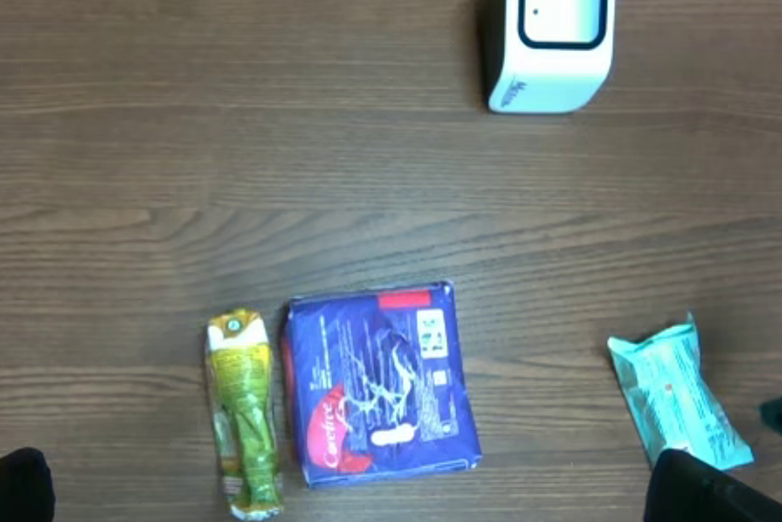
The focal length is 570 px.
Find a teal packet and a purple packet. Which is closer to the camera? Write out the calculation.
Teal packet: at (672, 398), depth: about 42.5 cm
Purple packet: at (377, 384), depth: about 38.0 cm
Depths: 38.0 < 42.5
Closer to the camera: purple packet
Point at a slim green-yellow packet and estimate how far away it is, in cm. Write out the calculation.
Location: (245, 416)
Edges: (235, 309), (249, 520)
Span in the image = sqrt((249 - 235)^2 + (520 - 309)^2) = 211 px
Physical span: about 13.8 cm
Distance from the camera = focal length * physical span / span in the image = 570 * 13.8 / 211 = 37.3 cm
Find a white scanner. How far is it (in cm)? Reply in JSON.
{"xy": [550, 32], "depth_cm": 43.6}
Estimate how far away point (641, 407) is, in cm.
43.9
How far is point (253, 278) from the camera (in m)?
0.445
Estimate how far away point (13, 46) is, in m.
0.462
